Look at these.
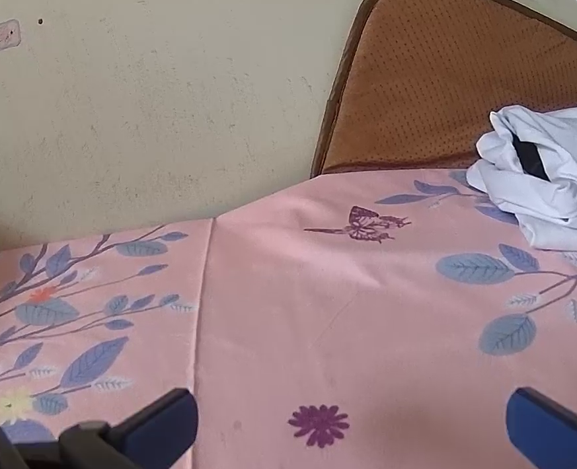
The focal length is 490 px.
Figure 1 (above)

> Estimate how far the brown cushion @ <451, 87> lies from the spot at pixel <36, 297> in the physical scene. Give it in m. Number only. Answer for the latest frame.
0.413
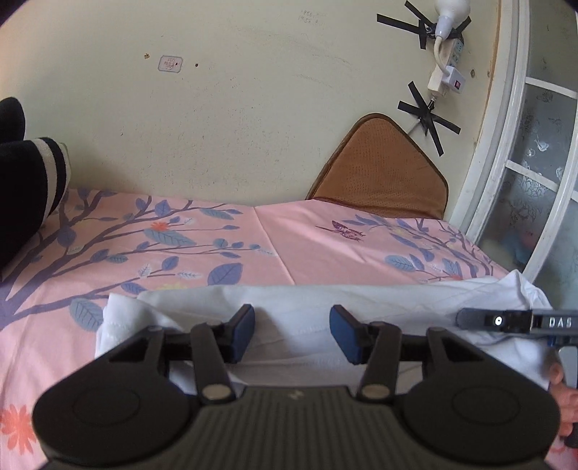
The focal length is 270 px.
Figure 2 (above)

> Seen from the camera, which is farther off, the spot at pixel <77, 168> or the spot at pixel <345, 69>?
spot at pixel <345, 69>
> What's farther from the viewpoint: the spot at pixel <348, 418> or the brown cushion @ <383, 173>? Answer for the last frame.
brown cushion @ <383, 173>
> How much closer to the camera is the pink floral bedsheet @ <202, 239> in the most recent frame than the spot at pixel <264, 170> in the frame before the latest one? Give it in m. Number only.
0.158
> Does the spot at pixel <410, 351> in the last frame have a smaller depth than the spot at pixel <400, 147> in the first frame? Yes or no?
yes
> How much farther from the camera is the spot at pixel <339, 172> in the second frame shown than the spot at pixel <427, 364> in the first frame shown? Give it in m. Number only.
0.244
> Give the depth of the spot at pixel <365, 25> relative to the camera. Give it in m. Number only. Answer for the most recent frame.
0.346
